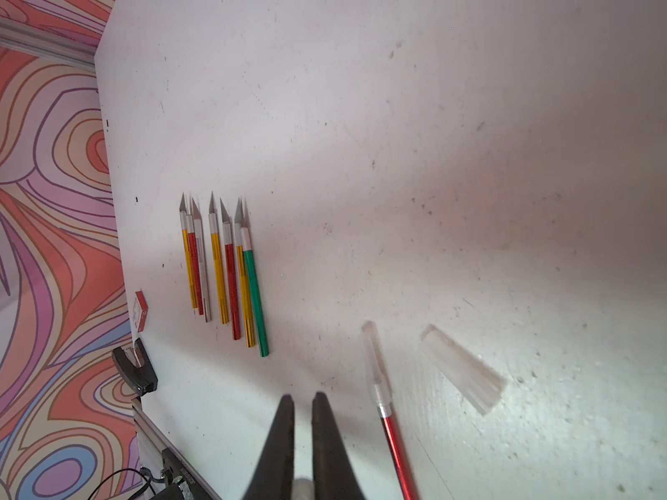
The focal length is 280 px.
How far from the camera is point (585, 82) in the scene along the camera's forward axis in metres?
0.12

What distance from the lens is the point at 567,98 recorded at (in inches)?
4.78

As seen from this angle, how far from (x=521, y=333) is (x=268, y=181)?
196mm

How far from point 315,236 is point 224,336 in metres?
0.18

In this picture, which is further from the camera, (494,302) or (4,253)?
(4,253)

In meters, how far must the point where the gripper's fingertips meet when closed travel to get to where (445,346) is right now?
0.10

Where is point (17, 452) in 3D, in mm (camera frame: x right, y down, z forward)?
(-586, 352, 463)

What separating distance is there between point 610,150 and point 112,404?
32.72 inches

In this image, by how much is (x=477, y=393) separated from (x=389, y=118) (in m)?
0.15

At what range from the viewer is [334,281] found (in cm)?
20.4

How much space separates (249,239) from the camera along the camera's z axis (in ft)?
0.85

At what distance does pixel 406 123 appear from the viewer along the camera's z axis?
16.1 cm

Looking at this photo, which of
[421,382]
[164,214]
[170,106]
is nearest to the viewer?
[421,382]

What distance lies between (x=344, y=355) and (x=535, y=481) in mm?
112

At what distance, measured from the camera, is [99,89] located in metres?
0.54

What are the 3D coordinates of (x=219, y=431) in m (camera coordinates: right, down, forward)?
(-0.146, 0.215, 0.343)

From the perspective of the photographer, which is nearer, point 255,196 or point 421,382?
point 421,382

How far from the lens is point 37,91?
503 mm

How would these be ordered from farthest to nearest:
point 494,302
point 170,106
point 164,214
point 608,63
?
point 164,214, point 170,106, point 494,302, point 608,63

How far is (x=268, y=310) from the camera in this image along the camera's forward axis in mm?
256

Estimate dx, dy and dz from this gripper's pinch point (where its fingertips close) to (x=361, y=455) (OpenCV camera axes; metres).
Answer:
(0.028, 0.088, 0.111)

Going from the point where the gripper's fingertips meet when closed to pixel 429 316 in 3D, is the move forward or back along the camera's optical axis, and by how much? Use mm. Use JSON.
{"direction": "forward", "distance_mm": 70}

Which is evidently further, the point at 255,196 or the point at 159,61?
the point at 159,61

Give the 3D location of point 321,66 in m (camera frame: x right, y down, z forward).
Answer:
(-0.009, -0.117, 0.191)

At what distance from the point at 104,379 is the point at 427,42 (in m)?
0.78

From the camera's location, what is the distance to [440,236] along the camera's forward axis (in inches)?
6.16

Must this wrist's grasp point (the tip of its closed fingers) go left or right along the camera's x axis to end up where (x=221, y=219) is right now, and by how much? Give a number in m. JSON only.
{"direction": "left", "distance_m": 0.112}
